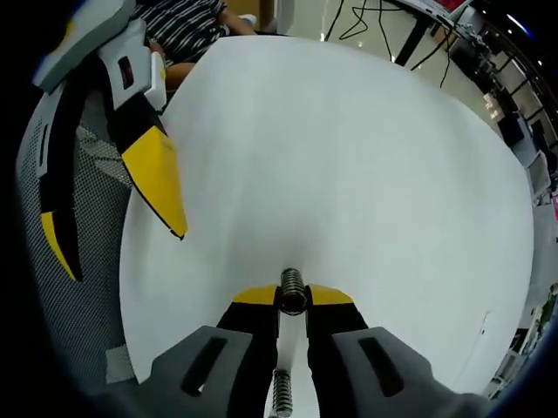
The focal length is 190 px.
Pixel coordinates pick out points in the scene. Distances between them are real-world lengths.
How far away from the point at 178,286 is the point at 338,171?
186mm

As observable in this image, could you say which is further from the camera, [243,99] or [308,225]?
[243,99]

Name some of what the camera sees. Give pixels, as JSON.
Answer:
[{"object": "spring", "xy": [293, 286]}]

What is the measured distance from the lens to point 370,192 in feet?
0.534

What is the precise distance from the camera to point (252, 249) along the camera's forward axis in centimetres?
14.9

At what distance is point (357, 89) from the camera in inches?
7.63

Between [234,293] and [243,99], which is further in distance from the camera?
[243,99]

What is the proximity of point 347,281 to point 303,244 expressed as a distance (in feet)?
0.169

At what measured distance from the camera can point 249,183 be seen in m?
0.162

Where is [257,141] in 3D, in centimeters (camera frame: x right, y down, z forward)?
(-2.7, -6.4, 17.1)

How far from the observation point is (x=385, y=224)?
0.156 m

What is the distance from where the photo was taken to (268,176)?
0.163 meters

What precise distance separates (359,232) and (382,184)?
55 millimetres

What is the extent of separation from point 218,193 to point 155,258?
0.093 metres

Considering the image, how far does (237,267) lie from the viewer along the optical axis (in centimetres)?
14.5

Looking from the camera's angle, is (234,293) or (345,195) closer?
(234,293)

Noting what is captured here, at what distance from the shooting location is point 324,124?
0.178 m

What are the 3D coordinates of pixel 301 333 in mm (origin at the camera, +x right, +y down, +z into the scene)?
(14, 110, 133)
